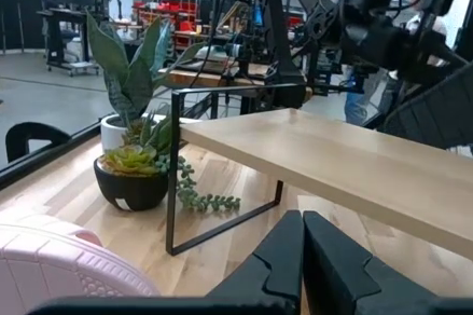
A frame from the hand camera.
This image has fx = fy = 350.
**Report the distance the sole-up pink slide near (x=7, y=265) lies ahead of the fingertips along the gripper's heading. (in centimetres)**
9.8

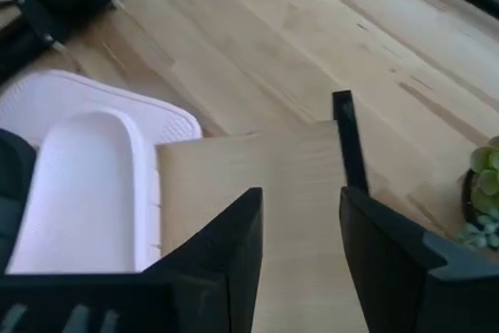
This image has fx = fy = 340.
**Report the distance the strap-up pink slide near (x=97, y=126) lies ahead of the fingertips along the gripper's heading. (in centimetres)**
11.5

